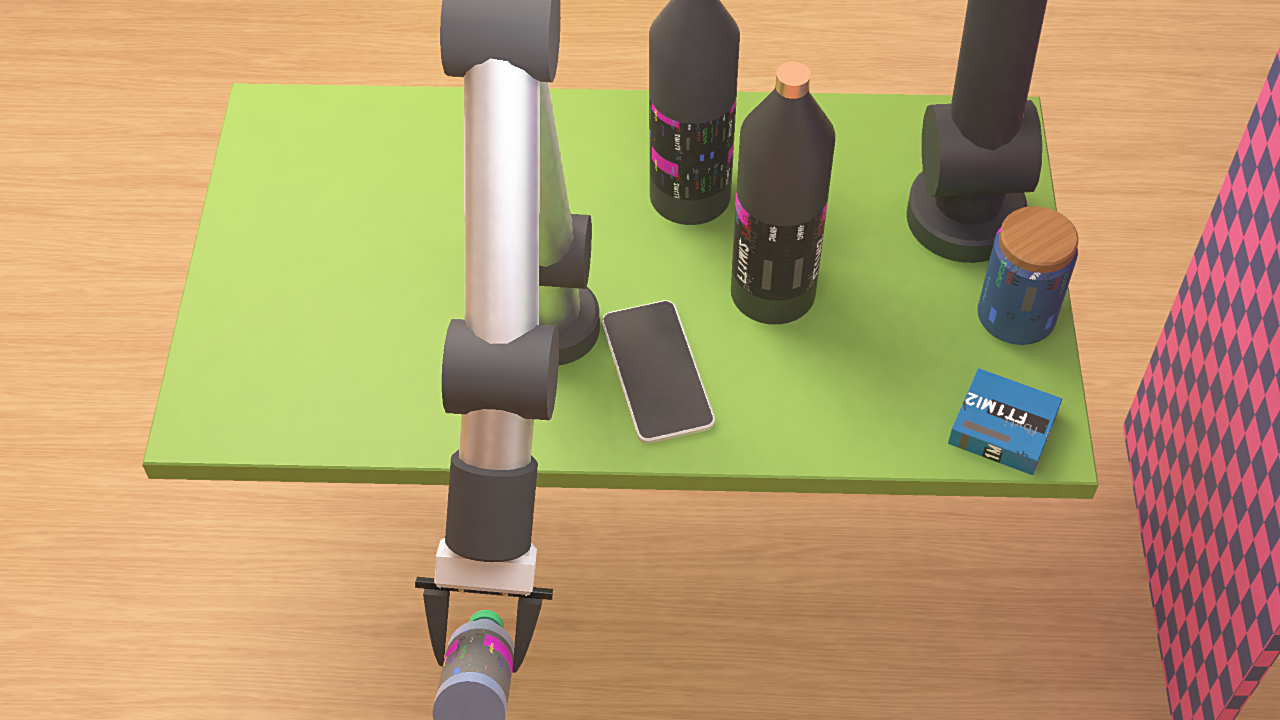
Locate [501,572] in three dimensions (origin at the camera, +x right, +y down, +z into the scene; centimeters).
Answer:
(-10.6, 16.2, 128.3)

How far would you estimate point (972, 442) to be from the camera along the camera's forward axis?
1.603m

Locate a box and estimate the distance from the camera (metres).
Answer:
(1005,421), 1.605 metres

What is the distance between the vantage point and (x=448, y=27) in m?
1.190

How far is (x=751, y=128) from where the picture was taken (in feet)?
5.011

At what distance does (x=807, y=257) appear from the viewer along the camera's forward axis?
1.634 metres

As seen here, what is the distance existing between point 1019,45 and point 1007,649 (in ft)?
3.201

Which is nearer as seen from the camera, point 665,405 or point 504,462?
point 504,462

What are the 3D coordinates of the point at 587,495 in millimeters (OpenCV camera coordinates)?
(-75, 193, 2389)

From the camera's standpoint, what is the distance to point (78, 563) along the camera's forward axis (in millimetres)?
2330

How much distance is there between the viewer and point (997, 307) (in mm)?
1657

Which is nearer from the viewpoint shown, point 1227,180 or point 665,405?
point 665,405

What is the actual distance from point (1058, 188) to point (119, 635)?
1590mm

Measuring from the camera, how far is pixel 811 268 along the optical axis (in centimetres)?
165.6

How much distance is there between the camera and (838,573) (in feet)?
7.590

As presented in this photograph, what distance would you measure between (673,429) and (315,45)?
5.094 ft

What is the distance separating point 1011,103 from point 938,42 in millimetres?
1349

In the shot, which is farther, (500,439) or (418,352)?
(418,352)
